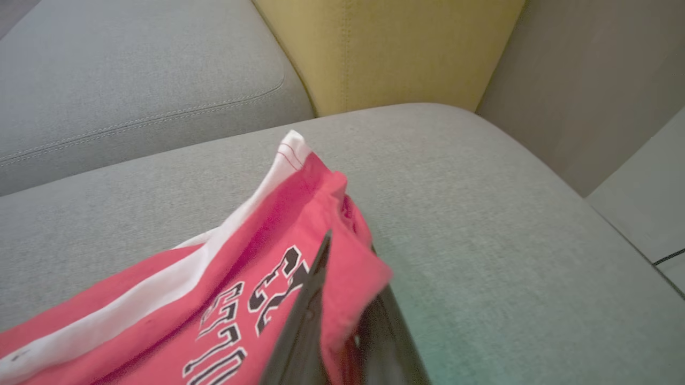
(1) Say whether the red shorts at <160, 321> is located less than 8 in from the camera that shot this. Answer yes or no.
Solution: Yes
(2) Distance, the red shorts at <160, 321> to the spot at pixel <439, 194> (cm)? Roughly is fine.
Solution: 20 cm or so.
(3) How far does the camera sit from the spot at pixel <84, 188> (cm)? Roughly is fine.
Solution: 22 cm or so.
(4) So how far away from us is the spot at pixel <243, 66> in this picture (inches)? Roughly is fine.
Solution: I'd estimate 16 in.
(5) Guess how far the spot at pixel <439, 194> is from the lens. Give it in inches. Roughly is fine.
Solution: Roughly 8 in from the viewpoint.
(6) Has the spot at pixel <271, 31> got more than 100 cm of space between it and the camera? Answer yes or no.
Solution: No
